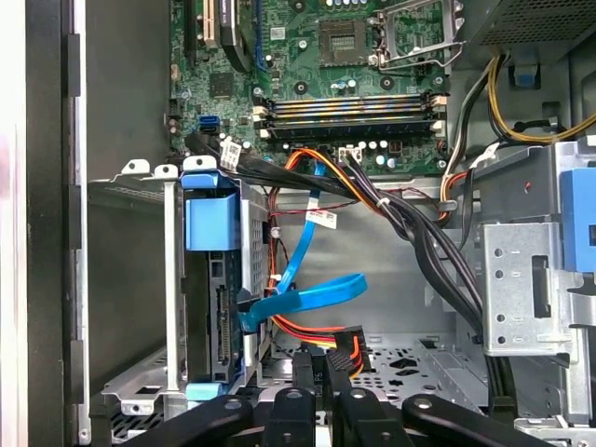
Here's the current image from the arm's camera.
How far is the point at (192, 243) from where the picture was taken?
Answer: 7.3 inches
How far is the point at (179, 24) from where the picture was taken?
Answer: 13.3 inches
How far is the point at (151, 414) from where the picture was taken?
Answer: 7.3 inches
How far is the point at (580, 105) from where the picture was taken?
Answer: 12.0 inches
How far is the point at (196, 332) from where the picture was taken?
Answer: 7.5 inches
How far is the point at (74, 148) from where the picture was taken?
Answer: 7.2 inches
